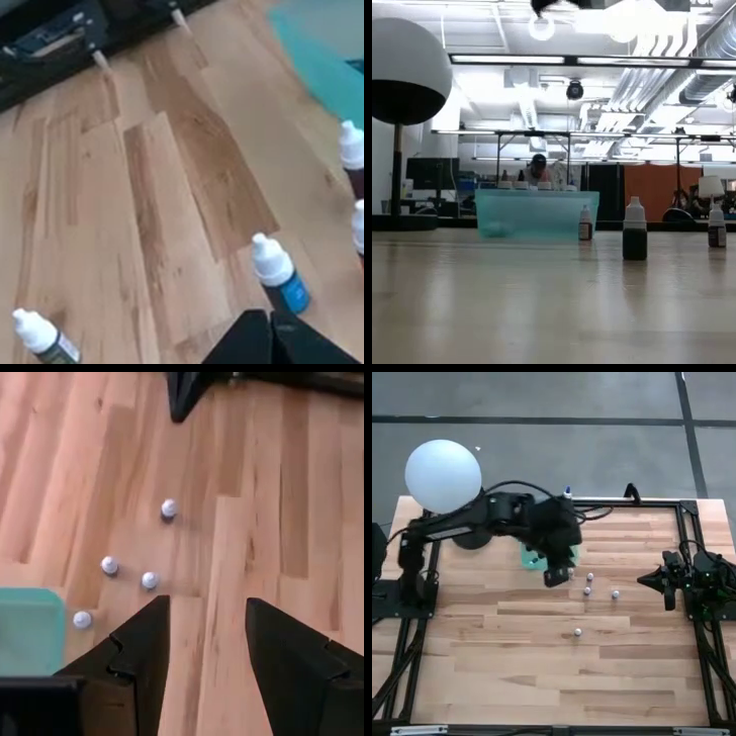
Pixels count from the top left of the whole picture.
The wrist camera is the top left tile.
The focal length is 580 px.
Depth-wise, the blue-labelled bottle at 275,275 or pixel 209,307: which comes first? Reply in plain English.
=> The blue-labelled bottle at 275,275, by the look of it.
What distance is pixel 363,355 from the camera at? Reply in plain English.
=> The camera is 24.8 cm from pixel 363,355.
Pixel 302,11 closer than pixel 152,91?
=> yes
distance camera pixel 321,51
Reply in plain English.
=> Maybe 34.8 cm.
